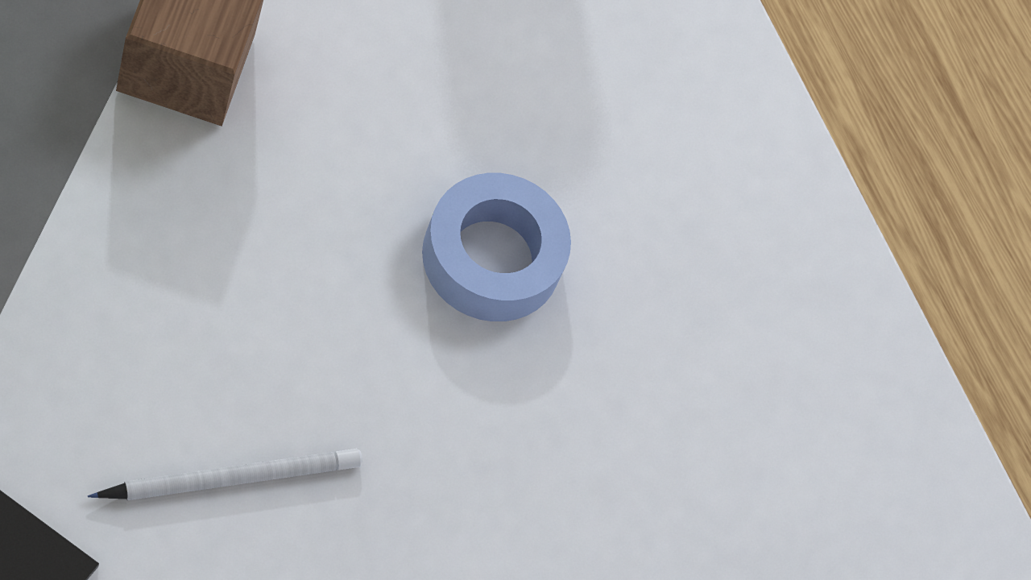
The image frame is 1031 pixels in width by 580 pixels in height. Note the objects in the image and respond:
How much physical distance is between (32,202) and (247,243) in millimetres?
83

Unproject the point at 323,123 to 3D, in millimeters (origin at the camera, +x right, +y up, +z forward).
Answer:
(-76, 65, 1289)

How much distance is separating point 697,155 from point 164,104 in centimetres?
21.4

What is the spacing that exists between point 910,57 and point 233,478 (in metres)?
1.116

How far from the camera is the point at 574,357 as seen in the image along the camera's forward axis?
1.266 meters

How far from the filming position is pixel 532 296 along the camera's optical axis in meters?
1.253

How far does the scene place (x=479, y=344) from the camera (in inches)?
49.62

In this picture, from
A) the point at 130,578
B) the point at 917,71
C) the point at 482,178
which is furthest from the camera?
the point at 917,71

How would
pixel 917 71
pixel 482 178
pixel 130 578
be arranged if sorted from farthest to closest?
pixel 917 71 > pixel 482 178 > pixel 130 578

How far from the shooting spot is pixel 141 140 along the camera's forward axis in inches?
50.01

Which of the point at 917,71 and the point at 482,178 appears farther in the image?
the point at 917,71

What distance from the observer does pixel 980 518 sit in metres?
1.270

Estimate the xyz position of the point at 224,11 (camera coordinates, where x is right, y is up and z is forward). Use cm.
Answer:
(-11.1, 10.6, 125.1)

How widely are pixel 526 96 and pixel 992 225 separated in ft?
3.057

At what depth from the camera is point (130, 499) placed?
120.0 centimetres

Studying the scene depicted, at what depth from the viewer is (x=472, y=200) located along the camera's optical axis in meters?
1.265

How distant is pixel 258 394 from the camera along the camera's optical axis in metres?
1.233

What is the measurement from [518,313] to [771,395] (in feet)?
0.342

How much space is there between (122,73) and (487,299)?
0.166m

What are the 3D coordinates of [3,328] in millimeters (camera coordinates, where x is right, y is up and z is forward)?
(-191, -14, 1224)

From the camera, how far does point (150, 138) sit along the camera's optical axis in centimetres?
127.1

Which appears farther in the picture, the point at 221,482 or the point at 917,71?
the point at 917,71
